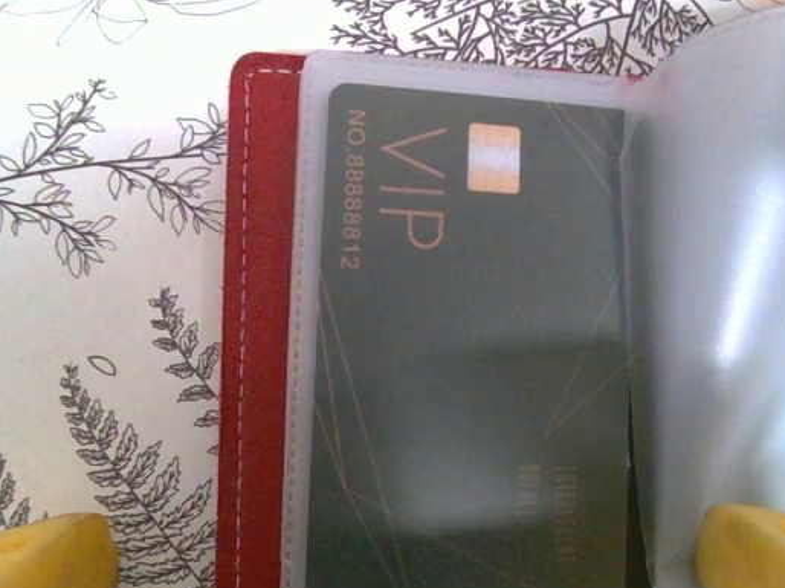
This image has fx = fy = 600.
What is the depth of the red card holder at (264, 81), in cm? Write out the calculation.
Physical size ≈ 1.0 cm
Edges: (221, 368), (285, 369)
Size in pixels = √((285 - 221)² + (369 - 368)²) = 64 px
Depth = focal length · physical size / size in pixels = 600 · 1.0 / 64 = 9.4 cm
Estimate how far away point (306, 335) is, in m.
0.091
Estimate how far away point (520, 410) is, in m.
0.092
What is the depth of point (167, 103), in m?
0.105
